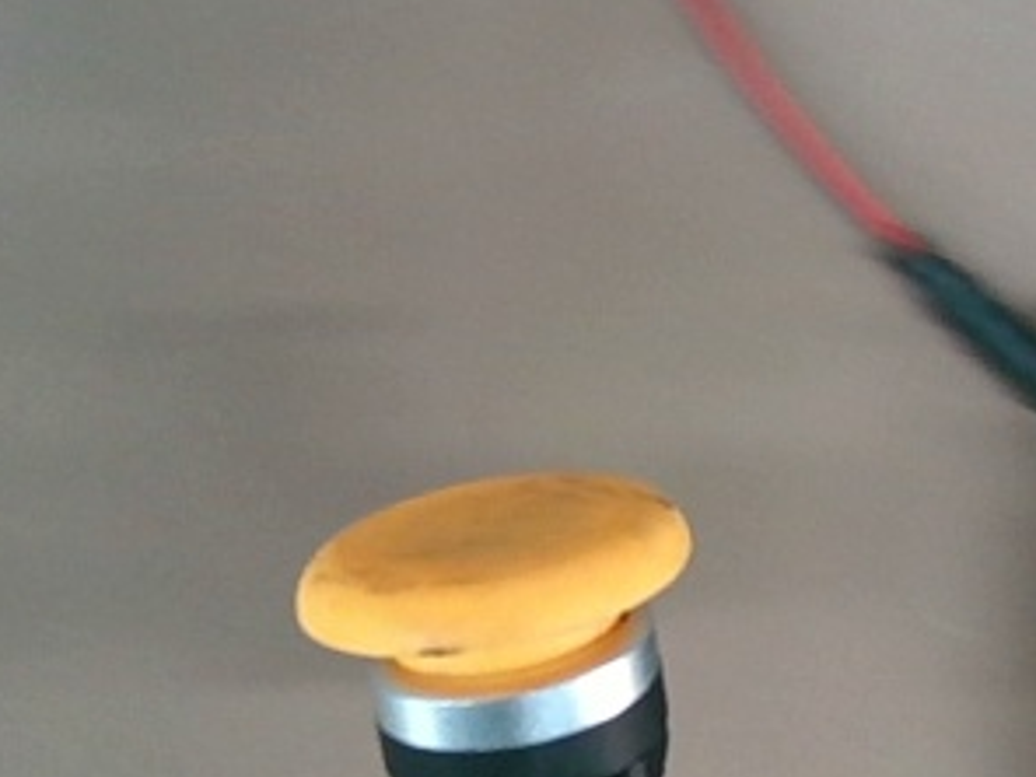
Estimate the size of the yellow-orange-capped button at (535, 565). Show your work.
True size ~ 3.8 cm
Endpoints: (312, 636), (683, 519)
Size in the image = sqrt((683 - 312)**2 + (636 - 519)**2) = 389 px
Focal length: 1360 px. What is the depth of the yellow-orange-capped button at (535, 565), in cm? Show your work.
Distance from the camera = focal length * true size / size in the image = 1360 * 3.8 / 389 = 13.3 cm
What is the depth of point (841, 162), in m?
0.233
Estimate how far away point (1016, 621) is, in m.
0.269
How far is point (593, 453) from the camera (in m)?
0.258
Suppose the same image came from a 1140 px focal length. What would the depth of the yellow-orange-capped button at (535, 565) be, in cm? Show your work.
Distance from the camera = focal length * true size / size in the image = 1140 * 3.8 / 389 = 11.1 cm
